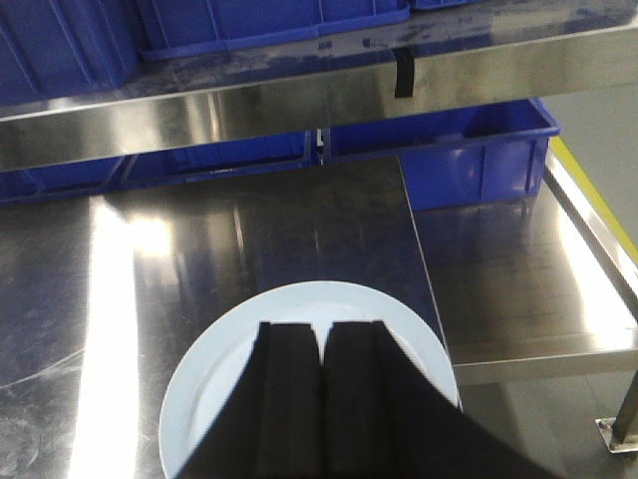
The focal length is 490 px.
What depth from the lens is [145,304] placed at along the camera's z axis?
16.62 inches

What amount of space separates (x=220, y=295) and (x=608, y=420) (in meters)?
0.97

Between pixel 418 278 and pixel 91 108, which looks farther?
pixel 91 108

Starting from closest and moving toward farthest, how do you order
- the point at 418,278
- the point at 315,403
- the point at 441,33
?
1. the point at 315,403
2. the point at 418,278
3. the point at 441,33

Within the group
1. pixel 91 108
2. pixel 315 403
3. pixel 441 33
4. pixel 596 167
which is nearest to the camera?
pixel 315 403

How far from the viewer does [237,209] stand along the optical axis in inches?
20.14

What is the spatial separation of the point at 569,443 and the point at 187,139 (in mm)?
1025

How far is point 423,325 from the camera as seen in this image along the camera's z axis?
0.34 metres

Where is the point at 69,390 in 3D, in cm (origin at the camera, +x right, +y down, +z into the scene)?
(-18.1, 12.4, 36.2)

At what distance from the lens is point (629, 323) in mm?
804

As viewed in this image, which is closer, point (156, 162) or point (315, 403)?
point (315, 403)

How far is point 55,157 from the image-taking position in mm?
544

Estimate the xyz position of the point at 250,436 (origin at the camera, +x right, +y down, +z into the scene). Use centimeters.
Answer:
(-1.1, 3.4, 7.8)

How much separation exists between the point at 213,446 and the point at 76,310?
0.40 meters

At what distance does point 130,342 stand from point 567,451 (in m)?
1.01

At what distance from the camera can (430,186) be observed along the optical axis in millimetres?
1073

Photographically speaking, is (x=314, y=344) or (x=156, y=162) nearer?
(x=314, y=344)

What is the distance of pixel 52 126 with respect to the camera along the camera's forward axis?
521mm

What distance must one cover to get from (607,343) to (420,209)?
46.3 cm

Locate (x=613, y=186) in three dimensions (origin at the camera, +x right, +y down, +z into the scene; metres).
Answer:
(0.939, -0.108, 1.579)

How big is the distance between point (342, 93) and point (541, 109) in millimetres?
725

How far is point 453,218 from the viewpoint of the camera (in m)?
1.09

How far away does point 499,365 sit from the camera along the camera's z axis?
0.78 m
